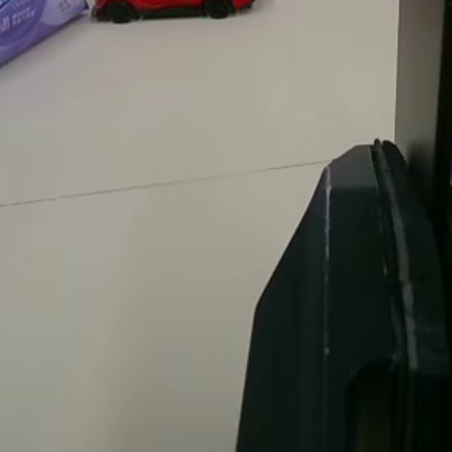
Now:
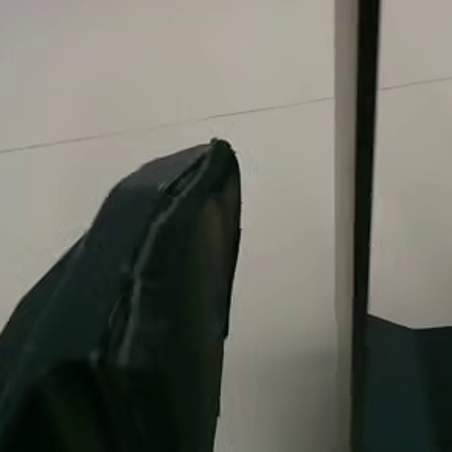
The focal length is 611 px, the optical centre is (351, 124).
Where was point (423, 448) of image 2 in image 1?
out of view
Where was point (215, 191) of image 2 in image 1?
on the gripper
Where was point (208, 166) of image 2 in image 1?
on the gripper
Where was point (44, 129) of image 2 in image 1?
[114, 176]
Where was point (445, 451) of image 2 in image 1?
out of view
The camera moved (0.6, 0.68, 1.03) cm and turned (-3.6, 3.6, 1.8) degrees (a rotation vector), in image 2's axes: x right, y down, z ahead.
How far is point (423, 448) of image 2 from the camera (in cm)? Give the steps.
In image 1: out of view, so can't triangulate
Depth by eye ≈ 13.4 cm
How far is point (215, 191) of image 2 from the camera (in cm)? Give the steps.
In image 1: it moves with the camera, so can't triangulate
Depth by eye ≈ 8.3 cm
